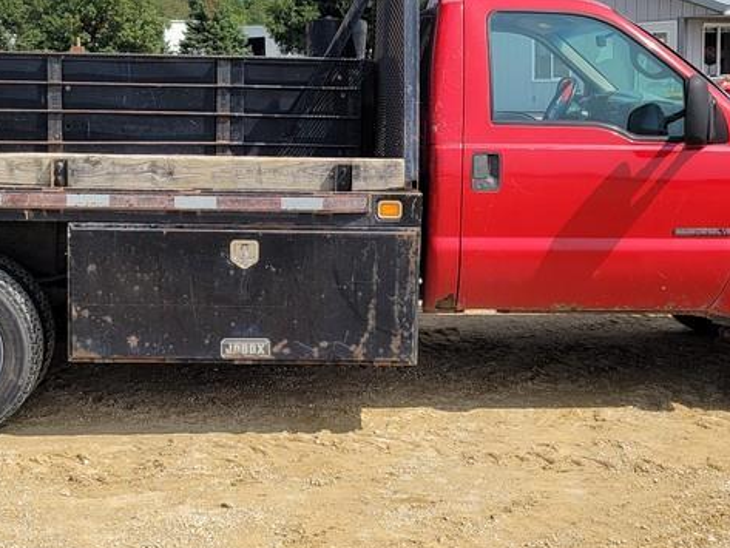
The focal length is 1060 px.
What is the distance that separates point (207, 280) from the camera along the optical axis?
507 cm

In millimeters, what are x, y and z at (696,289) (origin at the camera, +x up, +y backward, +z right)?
(-72, -5550, 1685)

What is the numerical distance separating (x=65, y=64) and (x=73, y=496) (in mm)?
2407

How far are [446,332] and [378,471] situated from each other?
2.56 metres

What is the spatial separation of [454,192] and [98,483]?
86.5 inches

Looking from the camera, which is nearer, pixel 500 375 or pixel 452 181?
pixel 452 181

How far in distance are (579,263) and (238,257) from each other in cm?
172

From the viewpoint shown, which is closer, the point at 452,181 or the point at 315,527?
the point at 315,527

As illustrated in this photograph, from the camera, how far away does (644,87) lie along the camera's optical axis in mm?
5457

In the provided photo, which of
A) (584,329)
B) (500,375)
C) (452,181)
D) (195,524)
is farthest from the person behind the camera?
(584,329)

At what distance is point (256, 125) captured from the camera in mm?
5792

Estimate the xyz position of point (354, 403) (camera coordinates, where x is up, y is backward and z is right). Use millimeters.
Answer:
(-712, -5896, -66)

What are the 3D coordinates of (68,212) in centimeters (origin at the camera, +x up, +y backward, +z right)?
(30, -499, -143)

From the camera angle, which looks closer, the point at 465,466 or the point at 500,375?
the point at 465,466

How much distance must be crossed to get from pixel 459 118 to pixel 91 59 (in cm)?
208

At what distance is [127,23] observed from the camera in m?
39.6

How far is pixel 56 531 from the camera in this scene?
4.25 m

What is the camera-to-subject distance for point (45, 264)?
18.1 ft

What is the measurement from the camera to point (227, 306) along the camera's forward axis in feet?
16.7

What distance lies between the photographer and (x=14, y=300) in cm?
511

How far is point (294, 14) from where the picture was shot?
125 ft

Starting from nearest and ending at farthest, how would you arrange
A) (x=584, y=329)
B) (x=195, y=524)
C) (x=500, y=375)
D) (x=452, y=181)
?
(x=195, y=524), (x=452, y=181), (x=500, y=375), (x=584, y=329)

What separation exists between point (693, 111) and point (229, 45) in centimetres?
3908
